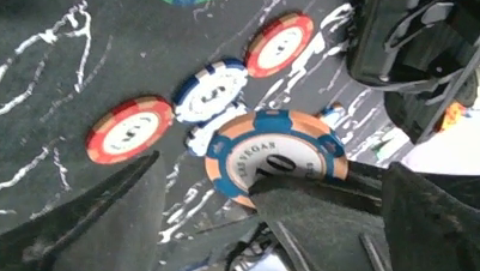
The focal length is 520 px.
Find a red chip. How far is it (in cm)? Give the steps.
Position in the image: (132, 126)
Edges: (89, 156), (168, 103)
Apparent span = √((168 − 89)² + (156 − 103)²) = 95 px
Actual span ≈ 4.0 cm
Depth = focal length × actual span ÷ apparent span = 520 × 4.0 ÷ 95 = 21.9 cm
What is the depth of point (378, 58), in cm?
30.0
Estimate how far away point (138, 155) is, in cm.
24.8
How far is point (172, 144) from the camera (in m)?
0.264
